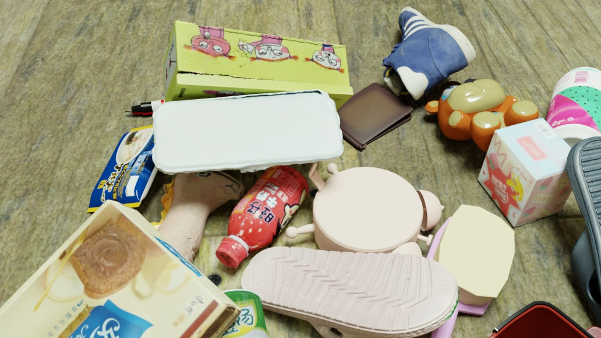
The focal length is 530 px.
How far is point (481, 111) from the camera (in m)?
0.710
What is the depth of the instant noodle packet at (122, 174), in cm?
66.8
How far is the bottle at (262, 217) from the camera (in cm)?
63.0
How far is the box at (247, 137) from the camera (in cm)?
63.8
